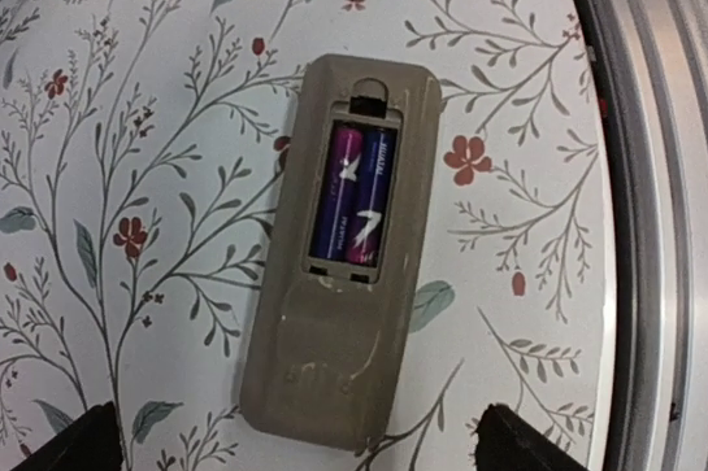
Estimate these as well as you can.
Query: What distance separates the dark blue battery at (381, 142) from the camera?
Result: 139 millimeters
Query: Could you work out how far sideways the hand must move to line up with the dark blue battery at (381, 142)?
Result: Right: 26 millimeters
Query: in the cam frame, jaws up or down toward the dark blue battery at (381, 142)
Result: Up
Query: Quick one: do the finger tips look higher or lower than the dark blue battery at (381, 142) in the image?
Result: Lower
